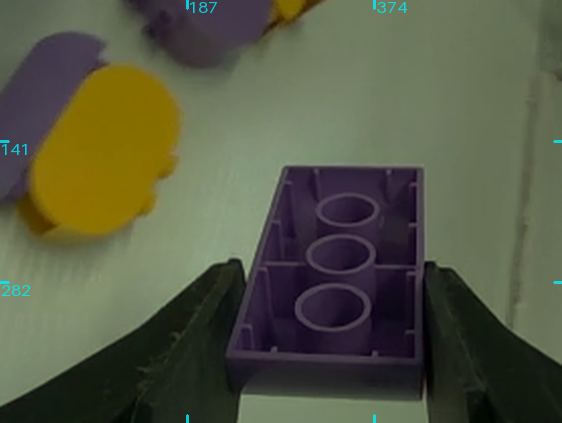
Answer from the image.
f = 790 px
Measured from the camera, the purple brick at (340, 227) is 16 cm away.
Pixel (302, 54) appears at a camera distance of 35 cm.
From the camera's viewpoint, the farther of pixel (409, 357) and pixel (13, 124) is pixel (13, 124).
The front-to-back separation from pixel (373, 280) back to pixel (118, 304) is 16 cm.
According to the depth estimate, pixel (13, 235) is 29 cm from the camera.
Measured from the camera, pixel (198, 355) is 11 cm away.
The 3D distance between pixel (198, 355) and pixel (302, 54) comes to 26 cm.
